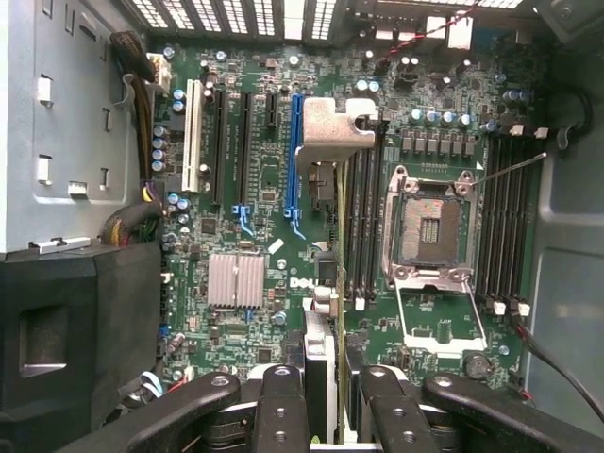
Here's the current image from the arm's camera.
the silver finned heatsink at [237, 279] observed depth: 0.301 m
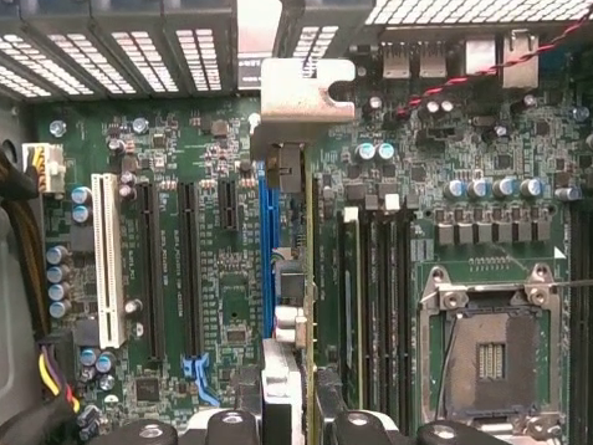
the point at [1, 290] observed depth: 0.210 m
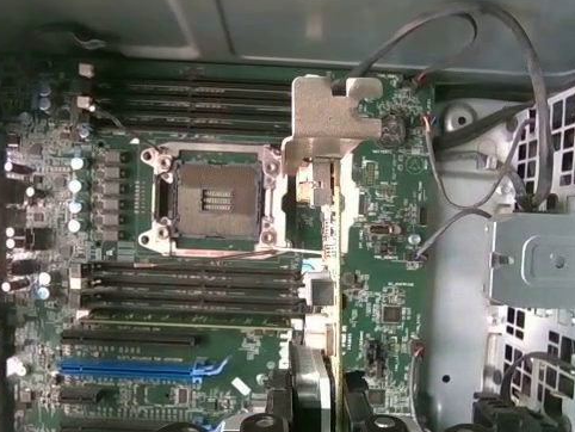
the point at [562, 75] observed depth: 0.313 m
